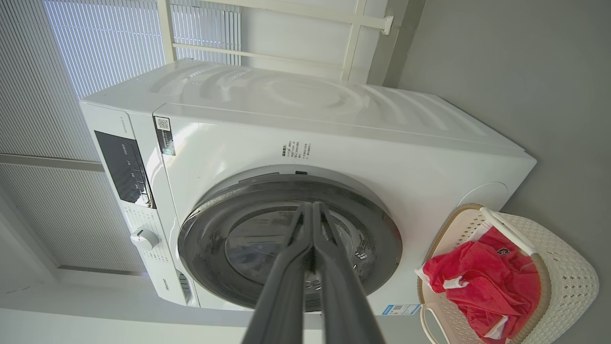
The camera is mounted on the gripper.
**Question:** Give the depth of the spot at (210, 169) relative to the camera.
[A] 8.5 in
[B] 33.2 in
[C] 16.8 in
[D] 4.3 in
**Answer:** C

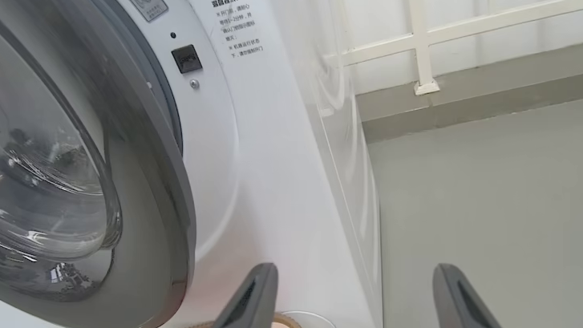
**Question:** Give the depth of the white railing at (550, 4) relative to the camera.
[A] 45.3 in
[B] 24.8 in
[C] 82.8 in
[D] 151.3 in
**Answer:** A

